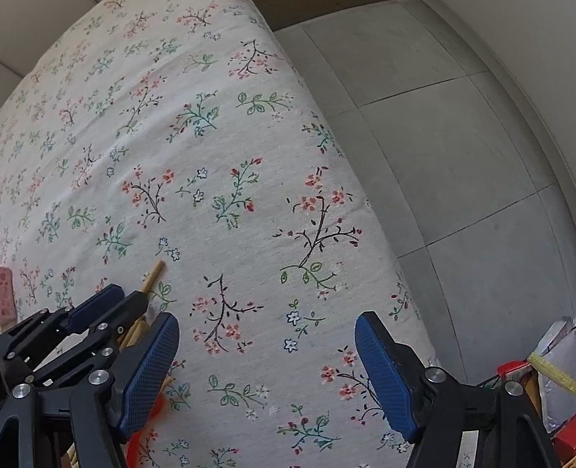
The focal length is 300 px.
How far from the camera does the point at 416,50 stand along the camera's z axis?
0.548 metres

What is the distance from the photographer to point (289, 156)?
0.202 m

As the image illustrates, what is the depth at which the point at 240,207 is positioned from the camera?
0.671 ft

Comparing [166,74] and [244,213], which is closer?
[244,213]

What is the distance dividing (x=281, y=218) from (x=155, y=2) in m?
0.372

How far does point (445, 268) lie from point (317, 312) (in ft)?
1.269

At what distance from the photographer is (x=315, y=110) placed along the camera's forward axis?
0.224 metres

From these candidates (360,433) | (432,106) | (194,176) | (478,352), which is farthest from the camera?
(432,106)

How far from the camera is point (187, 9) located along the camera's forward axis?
0.861 ft

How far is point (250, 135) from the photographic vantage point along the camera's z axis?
0.211 m

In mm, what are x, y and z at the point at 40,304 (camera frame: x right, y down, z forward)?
(-273, 77, 232)

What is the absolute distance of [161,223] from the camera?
0.216 m

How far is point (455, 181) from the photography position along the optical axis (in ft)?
1.598

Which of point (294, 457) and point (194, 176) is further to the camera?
point (194, 176)

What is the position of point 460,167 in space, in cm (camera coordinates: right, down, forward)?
(33.5, -12.8, 48.9)

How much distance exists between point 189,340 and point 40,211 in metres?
0.253

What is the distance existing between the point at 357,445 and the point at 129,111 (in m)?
0.356

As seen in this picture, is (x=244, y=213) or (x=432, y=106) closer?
(x=244, y=213)

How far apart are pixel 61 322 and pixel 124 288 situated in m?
0.064

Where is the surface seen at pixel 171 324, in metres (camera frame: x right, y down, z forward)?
(-0.044, 0.035, 0.103)

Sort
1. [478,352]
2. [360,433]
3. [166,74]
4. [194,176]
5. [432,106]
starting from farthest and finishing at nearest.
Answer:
[432,106] > [478,352] > [166,74] > [194,176] > [360,433]

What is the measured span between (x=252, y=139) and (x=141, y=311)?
152 mm

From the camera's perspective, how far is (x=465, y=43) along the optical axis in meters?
0.531
